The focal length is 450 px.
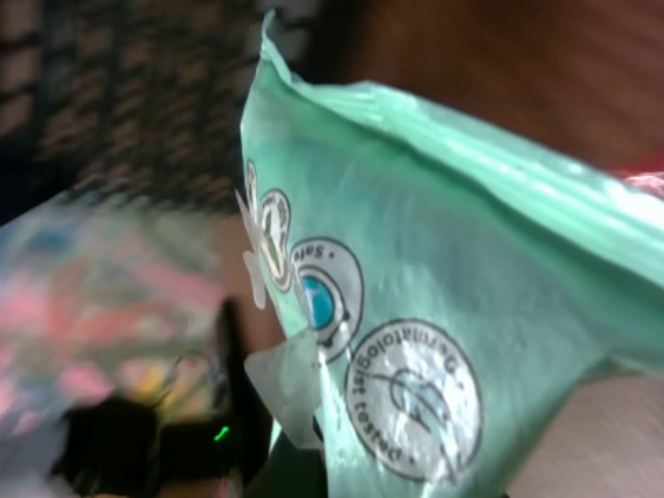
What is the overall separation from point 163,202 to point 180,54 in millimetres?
134

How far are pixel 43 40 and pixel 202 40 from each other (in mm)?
103

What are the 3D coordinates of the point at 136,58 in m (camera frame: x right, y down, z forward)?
(-0.143, -0.140, 0.334)

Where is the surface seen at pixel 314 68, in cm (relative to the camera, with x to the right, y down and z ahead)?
(-1.5, -15.7, 39.2)

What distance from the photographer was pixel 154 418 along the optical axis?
0.463m

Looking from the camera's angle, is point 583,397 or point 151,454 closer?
point 583,397

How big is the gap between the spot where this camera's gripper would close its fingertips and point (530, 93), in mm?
177

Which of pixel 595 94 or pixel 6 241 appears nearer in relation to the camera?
pixel 595 94

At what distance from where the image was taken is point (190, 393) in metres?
0.539

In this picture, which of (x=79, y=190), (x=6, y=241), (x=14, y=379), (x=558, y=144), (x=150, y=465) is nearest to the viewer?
(x=558, y=144)

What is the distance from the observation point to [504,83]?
0.725 ft

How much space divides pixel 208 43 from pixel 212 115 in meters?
0.057

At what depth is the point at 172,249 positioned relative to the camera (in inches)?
39.71

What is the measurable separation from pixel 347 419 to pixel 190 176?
375 millimetres

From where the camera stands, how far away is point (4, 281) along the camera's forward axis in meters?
0.921

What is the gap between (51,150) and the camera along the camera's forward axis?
34.8 cm

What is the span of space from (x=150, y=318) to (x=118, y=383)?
208 mm

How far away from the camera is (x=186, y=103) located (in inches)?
14.44

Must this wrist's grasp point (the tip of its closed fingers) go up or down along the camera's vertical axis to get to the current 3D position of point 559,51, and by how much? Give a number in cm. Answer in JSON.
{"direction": "up", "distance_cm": 12.2}

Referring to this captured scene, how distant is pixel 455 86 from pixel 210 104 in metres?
0.210

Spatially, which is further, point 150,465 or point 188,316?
point 188,316

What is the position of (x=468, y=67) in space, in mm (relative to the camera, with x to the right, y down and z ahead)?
(77, -102, 248)

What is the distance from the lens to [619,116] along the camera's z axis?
6.43 inches

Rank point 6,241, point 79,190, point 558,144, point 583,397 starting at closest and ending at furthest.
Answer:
point 583,397 → point 558,144 → point 79,190 → point 6,241

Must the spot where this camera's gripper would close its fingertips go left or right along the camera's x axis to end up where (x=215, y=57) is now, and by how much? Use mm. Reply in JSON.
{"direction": "left", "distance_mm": 96}

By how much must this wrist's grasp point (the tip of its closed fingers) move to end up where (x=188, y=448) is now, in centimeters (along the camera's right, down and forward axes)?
(-14.7, 16.5, 36.0)

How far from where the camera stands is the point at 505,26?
0.739ft
